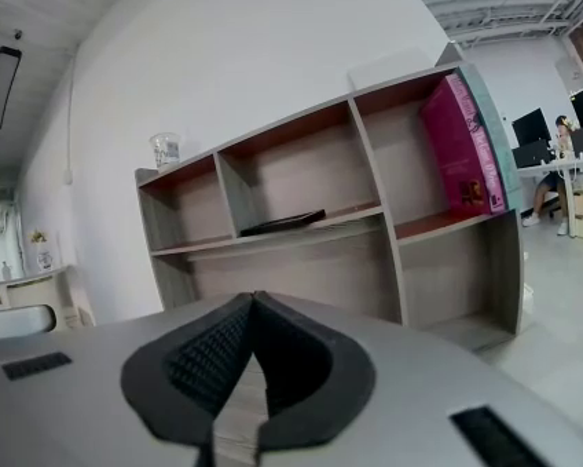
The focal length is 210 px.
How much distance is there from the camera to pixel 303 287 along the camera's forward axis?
56.4 cm

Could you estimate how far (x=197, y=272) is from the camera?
653 mm

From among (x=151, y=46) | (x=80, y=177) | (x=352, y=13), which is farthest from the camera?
(x=80, y=177)

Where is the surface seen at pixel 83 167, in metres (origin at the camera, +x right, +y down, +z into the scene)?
(-1.194, -0.333, 0.789)

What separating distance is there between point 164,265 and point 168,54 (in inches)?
32.01

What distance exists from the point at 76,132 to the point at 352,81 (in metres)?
1.580

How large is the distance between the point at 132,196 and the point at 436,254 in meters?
1.033

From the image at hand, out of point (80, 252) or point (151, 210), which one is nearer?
point (151, 210)

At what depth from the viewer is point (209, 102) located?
1.743 ft

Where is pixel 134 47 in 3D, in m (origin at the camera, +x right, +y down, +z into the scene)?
(-0.744, -0.887, 0.567)

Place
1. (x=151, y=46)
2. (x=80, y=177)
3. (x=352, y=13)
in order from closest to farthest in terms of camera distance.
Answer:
(x=352, y=13)
(x=151, y=46)
(x=80, y=177)

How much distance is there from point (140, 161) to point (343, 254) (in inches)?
31.16

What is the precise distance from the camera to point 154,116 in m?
0.593

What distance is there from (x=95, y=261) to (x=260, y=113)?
1176 mm

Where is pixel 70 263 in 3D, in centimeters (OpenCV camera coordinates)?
(-151.6, 30.1, 98.7)

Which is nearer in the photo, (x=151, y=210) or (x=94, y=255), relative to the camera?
(x=151, y=210)

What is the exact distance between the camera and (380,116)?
1.433ft

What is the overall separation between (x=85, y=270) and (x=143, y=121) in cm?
101.7

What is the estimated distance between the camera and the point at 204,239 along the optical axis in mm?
621

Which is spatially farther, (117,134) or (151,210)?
(117,134)

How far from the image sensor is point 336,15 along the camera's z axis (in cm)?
39.1

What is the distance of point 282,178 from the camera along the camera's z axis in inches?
20.66

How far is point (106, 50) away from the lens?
2.037ft
